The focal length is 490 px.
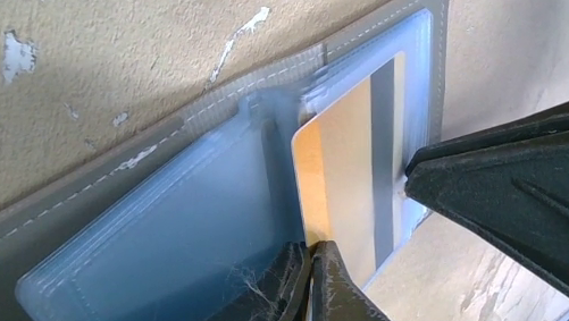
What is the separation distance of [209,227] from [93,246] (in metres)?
0.029

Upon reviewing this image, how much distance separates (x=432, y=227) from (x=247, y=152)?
0.130 meters

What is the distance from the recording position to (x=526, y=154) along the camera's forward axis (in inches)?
5.71

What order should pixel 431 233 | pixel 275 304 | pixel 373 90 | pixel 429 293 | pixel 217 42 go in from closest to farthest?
pixel 275 304 → pixel 217 42 → pixel 373 90 → pixel 431 233 → pixel 429 293

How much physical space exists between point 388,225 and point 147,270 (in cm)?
9.3

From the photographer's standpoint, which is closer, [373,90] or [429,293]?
[373,90]

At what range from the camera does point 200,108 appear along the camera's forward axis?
0.392 ft

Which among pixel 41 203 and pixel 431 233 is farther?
pixel 431 233

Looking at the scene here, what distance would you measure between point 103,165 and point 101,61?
22 mm

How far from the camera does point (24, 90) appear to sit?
9.5 centimetres

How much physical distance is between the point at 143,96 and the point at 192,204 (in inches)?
1.12

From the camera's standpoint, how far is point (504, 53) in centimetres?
21.9

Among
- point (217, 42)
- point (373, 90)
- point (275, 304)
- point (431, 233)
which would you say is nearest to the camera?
point (275, 304)

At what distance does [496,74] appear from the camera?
0.220 metres

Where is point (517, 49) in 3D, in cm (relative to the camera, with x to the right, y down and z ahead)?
(11.3, -5.4, 22.6)

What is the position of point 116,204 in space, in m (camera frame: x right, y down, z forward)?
(-0.037, 0.010, 0.111)

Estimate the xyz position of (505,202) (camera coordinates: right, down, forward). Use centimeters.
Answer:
(7.3, 1.4, 15.4)

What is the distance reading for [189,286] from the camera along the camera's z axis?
12.8cm

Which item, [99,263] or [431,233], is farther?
[431,233]

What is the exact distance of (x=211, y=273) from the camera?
13.2 centimetres

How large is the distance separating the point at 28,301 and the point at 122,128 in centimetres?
3.9

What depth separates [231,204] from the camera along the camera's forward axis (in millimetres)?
131

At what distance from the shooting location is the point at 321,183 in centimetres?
14.4
